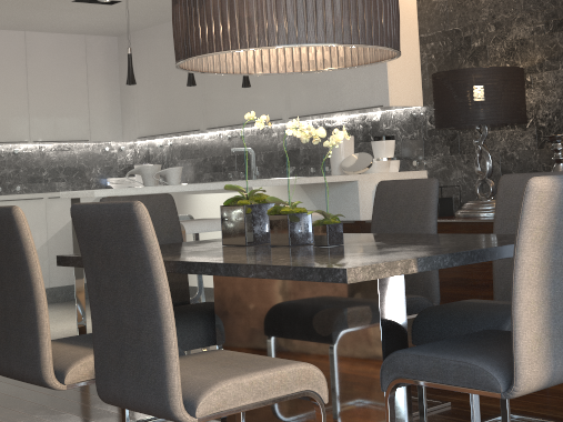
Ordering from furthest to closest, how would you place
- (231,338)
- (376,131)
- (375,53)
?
(376,131), (231,338), (375,53)

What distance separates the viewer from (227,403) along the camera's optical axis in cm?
256

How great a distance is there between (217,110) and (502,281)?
493cm

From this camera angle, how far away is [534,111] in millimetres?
6308

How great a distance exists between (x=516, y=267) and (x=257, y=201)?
4.44 feet

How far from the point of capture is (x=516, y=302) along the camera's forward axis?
98.4 inches

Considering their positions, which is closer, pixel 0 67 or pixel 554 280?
pixel 554 280

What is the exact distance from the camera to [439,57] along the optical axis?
6904mm

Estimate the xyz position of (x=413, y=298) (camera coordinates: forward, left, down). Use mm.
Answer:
(4034, -544, 357)

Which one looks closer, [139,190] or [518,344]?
[518,344]

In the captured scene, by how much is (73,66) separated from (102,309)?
276 inches

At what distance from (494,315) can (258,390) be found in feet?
3.62

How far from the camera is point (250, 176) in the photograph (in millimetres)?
8662

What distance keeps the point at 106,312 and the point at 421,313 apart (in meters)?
1.37

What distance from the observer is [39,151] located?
31.1 ft

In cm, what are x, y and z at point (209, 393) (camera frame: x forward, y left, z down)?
(253, 18, 46)

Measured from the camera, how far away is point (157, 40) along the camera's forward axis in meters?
9.09

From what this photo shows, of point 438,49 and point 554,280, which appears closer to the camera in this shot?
point 554,280

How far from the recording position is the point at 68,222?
903 centimetres

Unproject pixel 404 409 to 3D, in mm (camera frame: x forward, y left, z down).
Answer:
(3141, -392, 627)

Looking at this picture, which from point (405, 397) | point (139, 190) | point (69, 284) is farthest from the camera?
point (69, 284)

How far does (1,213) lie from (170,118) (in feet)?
19.7

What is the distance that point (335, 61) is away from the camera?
3.58 m
